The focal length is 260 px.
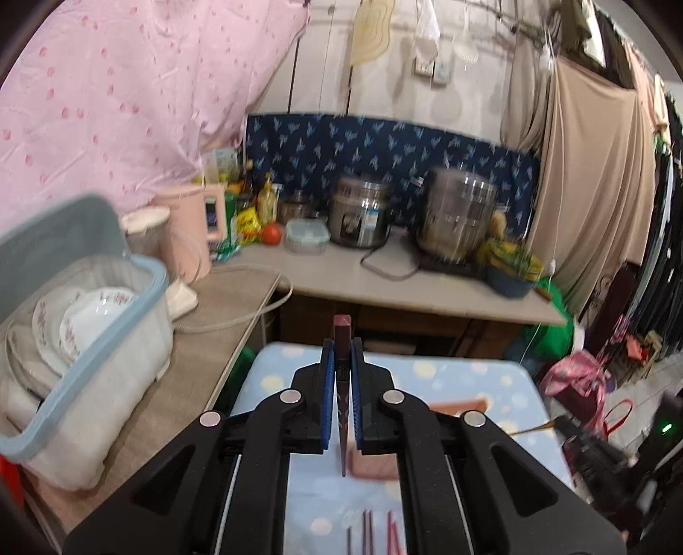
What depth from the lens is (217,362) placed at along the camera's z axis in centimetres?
42.5

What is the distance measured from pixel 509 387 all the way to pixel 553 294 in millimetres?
835

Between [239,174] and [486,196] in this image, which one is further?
[239,174]

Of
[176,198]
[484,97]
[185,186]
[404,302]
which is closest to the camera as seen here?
[176,198]

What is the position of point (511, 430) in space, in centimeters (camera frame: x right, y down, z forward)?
(34.8, 31.8, 38.9)

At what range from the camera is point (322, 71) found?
0.980 metres

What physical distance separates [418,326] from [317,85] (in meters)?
1.172

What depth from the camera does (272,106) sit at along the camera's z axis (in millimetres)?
1070

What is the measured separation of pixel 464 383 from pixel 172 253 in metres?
0.746

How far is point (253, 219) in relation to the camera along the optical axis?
96.5cm

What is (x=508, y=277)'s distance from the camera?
0.777 meters

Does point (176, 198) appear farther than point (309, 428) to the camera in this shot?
Yes

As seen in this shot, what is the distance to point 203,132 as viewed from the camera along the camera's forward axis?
789mm

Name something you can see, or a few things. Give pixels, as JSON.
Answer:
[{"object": "dark red chopstick", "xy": [342, 384]}]

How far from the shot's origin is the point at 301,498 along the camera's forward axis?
0.285 m

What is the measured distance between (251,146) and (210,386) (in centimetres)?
110.9

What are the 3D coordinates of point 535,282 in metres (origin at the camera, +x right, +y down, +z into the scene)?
(0.706, 0.022, 0.773)

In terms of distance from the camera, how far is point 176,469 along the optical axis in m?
0.043
